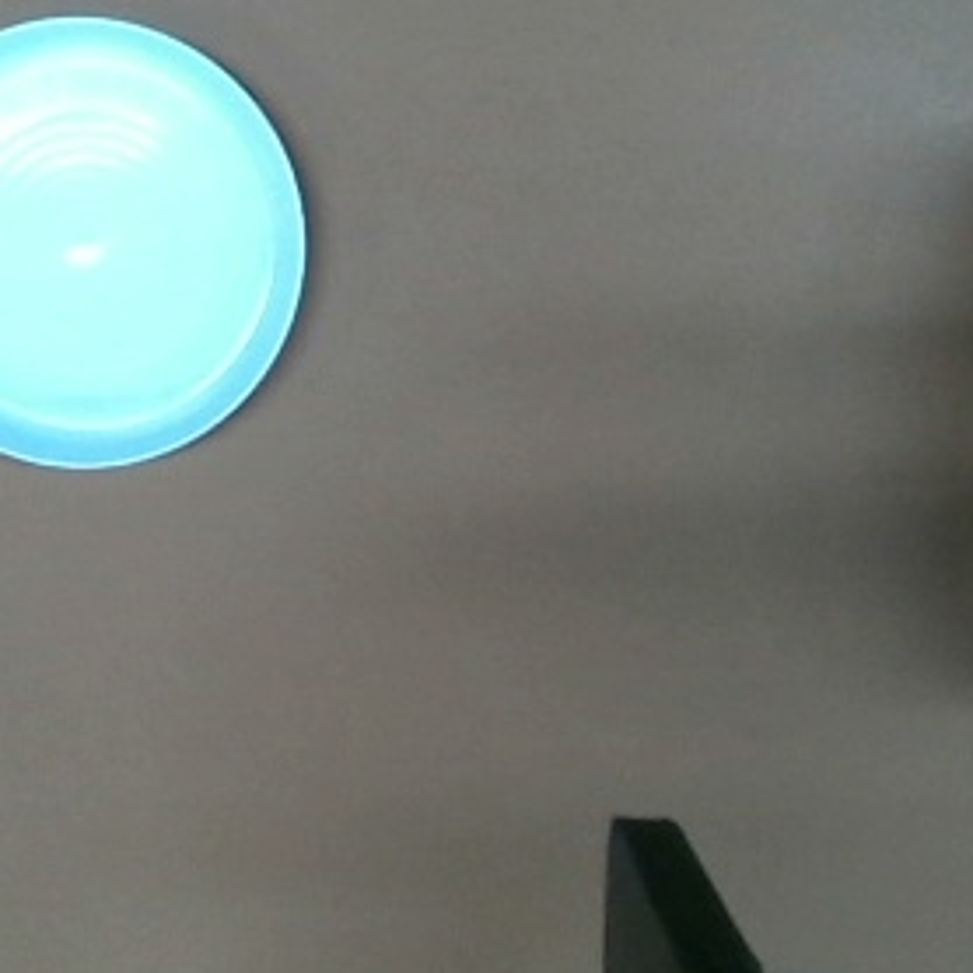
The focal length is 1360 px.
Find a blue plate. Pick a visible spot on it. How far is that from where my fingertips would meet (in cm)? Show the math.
Where the fingertips would meet: at (206, 895), depth ≈ 16.4 cm
Blue plate: at (82, 208), depth ≈ 56.9 cm
Ahead = object depth - fingertip depth = 56.9 - 16.4 = 40.5 cm
Right of the fingertips ≈ -7.7 cm
Down from the fingertips ≈ -13.5 cm
Distance = √(ahead² + right² + down²) = √(40.5² + (-7.7)² + (-13.5)²) = 43.4 cm
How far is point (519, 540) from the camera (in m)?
0.59
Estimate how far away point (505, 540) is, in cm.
58.9
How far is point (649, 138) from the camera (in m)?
0.57
